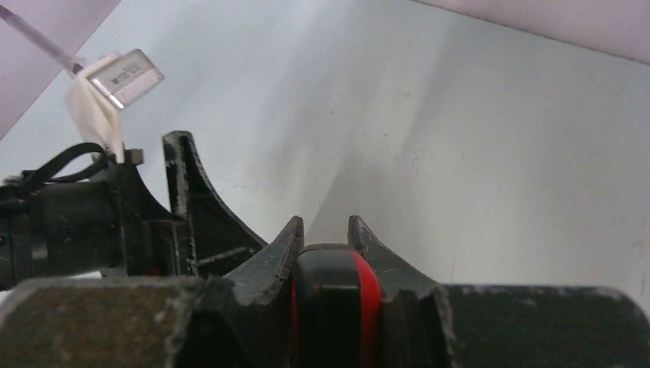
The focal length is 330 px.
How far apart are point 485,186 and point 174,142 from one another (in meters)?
0.372

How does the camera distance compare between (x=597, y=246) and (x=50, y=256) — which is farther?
(x=597, y=246)

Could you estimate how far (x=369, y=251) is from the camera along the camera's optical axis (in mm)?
101

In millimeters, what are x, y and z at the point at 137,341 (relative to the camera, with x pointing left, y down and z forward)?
(18, 15, 32)

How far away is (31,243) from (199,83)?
386 mm

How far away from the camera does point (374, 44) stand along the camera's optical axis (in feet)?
1.672

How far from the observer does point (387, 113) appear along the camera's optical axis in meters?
0.465

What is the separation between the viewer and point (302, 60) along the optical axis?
0.507m

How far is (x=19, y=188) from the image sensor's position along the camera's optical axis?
0.566 feet

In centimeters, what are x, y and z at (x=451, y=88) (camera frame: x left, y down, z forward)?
(-17.8, -13.8, 47.3)

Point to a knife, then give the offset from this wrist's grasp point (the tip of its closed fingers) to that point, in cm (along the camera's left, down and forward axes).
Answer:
(329, 306), offset (-0.1, 0.9, -7.7)

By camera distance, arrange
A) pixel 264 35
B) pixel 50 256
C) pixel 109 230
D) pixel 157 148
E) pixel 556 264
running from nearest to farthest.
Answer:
1. pixel 50 256
2. pixel 109 230
3. pixel 556 264
4. pixel 157 148
5. pixel 264 35

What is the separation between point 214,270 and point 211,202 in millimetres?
42

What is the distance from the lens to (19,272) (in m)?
0.165

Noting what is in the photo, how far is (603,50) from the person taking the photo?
0.485 metres

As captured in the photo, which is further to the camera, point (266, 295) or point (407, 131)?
point (407, 131)

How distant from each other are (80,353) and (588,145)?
0.546m

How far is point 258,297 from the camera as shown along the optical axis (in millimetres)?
65
